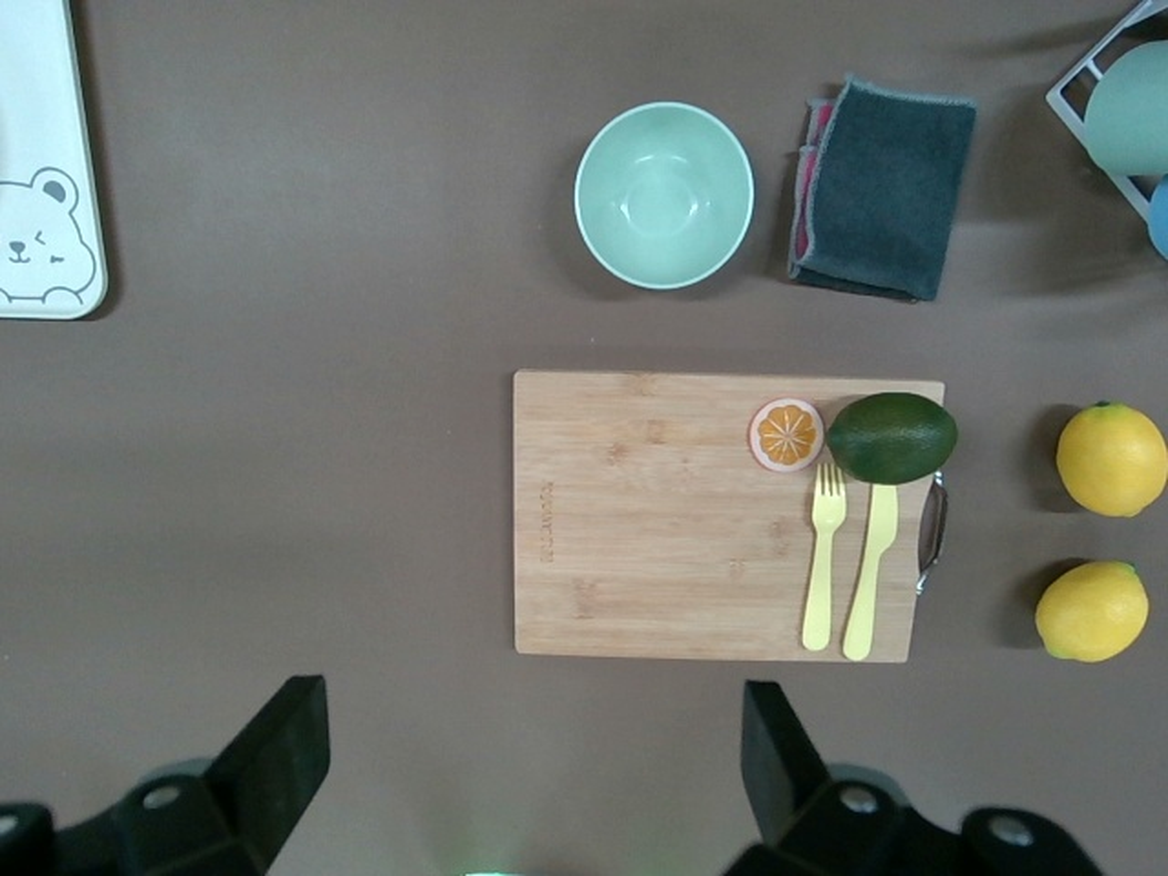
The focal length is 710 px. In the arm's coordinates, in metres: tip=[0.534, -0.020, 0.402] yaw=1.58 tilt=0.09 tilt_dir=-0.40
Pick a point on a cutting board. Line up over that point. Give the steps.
Cutting board: at (663, 546)
Spot straight below the gripper: (586, 418)
Gap right in the image ≈ 0.060 m
Gap up in the image ≈ -0.106 m
Image right, in the arm's axes = (cos(yaw), sin(yaw)) = (cos(1.58), sin(1.58)) = (-0.009, 1.000)
Image up, in the arm's axes = (-sin(yaw), cos(yaw)) = (-1.000, -0.009)
Move = gap right × image right + gap up × image up = 0.060 × (-0.009, 1.000) + (-0.106) × (-1.000, -0.009) = (0.105, 0.061) m
Target = tip + move = (0.534, -0.020) + (0.105, 0.061) = (0.639, 0.041) m
Distance to move = √(0.105² + 0.061²) = 0.121 m
Lined up before moving (within 0.02 m)? 0.121 ≥ 0.02, so no
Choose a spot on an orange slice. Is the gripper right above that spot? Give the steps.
Orange slice: at (789, 427)
Spot straight below the gripper: (586, 418)
Gap right in the image ≈ 0.155 m
Gap up in the image ≈ -0.008 m
Image right, in the arm's axes = (cos(yaw), sin(yaw)) = (cos(1.58), sin(1.58)) = (-0.009, 1.000)
Image up, in the arm's axes = (-sin(yaw), cos(yaw)) = (-1.000, -0.009)
Move = gap right × image right + gap up × image up = 0.155 × (-0.009, 1.000) + (-0.008) × (-1.000, -0.009) = (0.007, 0.155) m
Target = tip + move = (0.534, -0.020) + (0.007, 0.155) = (0.541, 0.135) m
Distance to move = √(0.007² + 0.155²) = 0.155 m
Lined up (within 0.02 m)? 0.155 ≥ 0.02, so no
